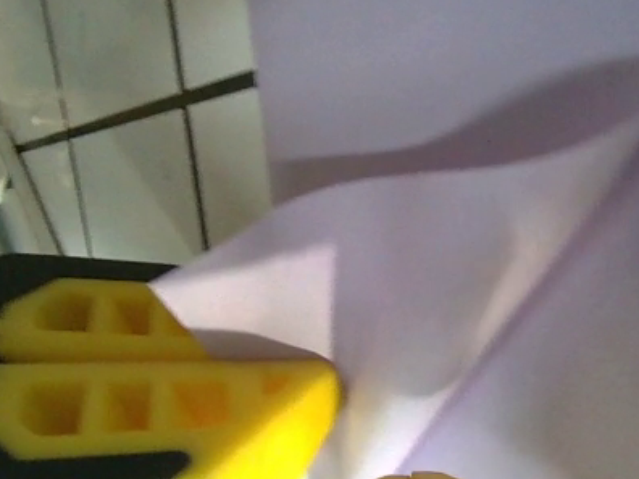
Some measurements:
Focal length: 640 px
Input: Can you tell if point (192, 437) is more than 270 millimetres away from the camera? (yes/no)
Output: no
Input: distance point (192, 437) and point (94, 354)
Output: ~27 millimetres
Input: i need the depth for point (276, 102)
Output: ~139 millimetres
Input: Distance, point (313, 299) to point (175, 450)?
Output: ~38 millimetres
Input: How far is point (58, 374) from me, looking through this camera?
Output: ~116 millimetres
Input: How far from the camera would you say point (304, 321) is?
Output: ~127 millimetres
Input: Between point (58, 374) and point (304, 321), what's the distance?
Output: ~45 millimetres
